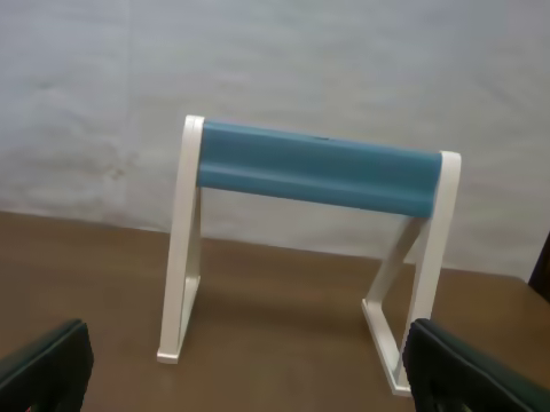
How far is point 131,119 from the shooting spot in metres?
0.639

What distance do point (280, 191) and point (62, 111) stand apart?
458 millimetres

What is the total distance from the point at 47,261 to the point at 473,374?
64.0 cm

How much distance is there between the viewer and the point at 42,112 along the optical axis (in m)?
0.625

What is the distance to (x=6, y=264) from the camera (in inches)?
21.42

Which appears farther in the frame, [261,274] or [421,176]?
[261,274]

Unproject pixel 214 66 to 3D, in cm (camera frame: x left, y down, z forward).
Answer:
(10.1, -23.1, 62.0)

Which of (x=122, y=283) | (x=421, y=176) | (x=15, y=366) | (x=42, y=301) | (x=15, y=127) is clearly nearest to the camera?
(x=15, y=366)

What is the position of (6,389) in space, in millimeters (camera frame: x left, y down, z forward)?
(48, 33, 63)

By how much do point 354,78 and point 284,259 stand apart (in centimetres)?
33.7

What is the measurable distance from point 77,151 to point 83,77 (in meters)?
0.131

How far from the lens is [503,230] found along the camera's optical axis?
0.747 meters

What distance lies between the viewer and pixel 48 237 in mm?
630

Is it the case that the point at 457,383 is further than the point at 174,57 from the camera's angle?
No

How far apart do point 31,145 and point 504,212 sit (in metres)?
0.880

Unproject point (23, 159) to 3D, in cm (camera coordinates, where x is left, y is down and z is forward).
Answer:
(46.0, -8.5, 65.2)

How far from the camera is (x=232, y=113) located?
64.8 centimetres

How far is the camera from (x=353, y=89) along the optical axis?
2.116 ft

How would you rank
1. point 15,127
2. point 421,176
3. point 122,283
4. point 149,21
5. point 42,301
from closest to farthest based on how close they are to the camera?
1. point 421,176
2. point 42,301
3. point 122,283
4. point 149,21
5. point 15,127

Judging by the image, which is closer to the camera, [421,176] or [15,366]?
[15,366]

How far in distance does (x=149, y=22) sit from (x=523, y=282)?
831 mm

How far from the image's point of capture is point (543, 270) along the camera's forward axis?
78.8cm

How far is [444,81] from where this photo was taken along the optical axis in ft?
2.125
